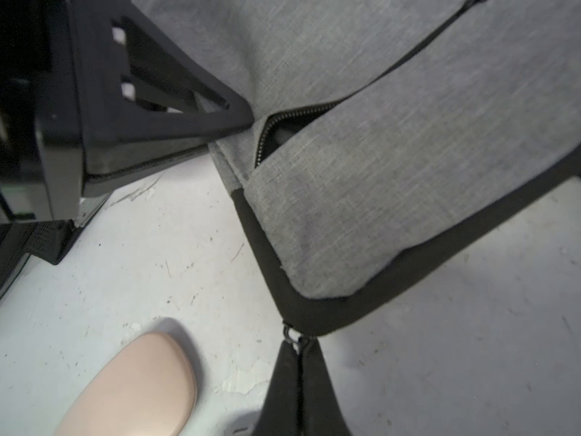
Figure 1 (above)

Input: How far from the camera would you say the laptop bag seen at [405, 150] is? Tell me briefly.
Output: Around 9.7 centimeters.
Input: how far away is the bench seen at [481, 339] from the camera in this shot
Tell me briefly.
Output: Its depth is about 10.0 centimeters.
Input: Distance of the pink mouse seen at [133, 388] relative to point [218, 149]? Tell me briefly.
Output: Estimated: 13.3 centimeters.
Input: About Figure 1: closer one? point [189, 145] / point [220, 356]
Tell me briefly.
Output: Point [189, 145] is nearer.
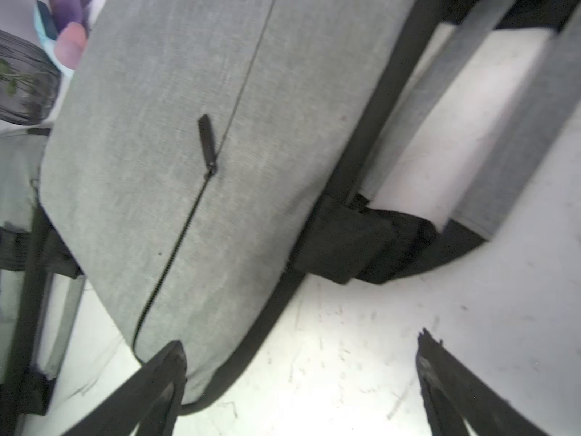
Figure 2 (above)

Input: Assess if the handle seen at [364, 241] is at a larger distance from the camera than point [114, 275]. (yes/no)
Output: no
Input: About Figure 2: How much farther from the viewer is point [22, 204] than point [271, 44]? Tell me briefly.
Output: Point [22, 204] sits 14.4 centimeters further back.
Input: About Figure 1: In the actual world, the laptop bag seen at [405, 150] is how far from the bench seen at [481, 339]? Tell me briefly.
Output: Around 8.0 centimeters, point to point.
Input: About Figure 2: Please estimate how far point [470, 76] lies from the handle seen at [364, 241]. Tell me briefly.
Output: Estimated: 9.5 centimeters.
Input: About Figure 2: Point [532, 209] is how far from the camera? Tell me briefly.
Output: I'd estimate 10.5 centimeters.
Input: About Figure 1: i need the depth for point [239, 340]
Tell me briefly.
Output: About 14.1 centimeters.
